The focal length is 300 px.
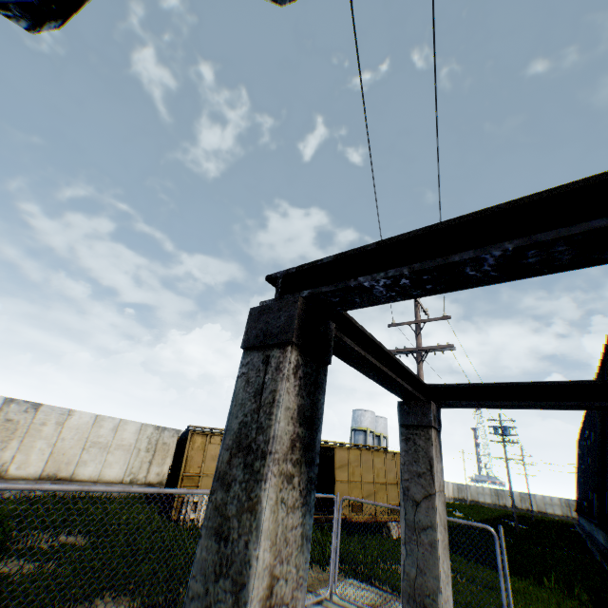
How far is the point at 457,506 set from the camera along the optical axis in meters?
46.0

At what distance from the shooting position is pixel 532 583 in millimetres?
11148

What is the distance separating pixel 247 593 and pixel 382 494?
19.0 meters

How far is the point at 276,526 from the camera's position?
108cm

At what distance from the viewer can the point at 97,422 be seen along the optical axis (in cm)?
1529

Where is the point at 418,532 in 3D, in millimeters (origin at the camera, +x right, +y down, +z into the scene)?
(944, 1885, 2508)

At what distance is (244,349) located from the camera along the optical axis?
1497 mm

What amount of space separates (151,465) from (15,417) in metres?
6.92

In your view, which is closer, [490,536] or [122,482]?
[122,482]

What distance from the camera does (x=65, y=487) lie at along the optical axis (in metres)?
3.64

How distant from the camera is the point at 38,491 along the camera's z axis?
1308 cm

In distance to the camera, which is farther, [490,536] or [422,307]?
[490,536]

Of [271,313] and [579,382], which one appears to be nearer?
[271,313]

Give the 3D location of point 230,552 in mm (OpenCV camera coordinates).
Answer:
(-255, 860, 1053)

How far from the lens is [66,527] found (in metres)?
9.72

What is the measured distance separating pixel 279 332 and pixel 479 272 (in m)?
0.83

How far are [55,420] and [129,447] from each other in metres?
3.89

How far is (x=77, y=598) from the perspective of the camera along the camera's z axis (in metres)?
5.88

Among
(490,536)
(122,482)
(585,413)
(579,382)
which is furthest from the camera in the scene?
(585,413)

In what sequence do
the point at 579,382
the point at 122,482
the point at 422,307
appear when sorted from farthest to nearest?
1. the point at 122,482
2. the point at 422,307
3. the point at 579,382

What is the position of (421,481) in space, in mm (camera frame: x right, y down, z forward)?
(1026, 1549, 2658)

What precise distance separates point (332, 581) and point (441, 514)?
690 centimetres

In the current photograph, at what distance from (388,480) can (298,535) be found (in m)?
19.1
